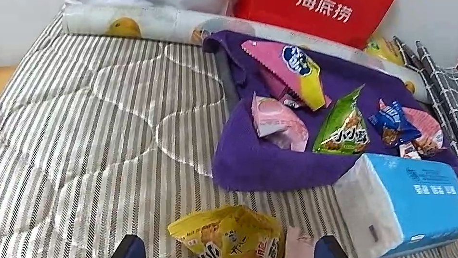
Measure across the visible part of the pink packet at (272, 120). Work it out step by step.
Real span: about 6.1 cm
Endpoints: (251, 110), (308, 138)
Span in pixels = sqrt((308 - 251)^2 + (138 - 110)^2) = 64 px
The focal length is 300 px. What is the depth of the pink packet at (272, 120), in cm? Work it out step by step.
Depth = focal length * real span / span in pixels = 300 * 6.1 / 64 = 28.6 cm
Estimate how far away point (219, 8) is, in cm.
38.6
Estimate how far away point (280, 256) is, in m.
0.212
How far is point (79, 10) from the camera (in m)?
0.302
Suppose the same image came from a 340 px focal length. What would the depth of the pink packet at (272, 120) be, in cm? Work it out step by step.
Depth = focal length * real span / span in pixels = 340 * 6.1 / 64 = 32.4 cm
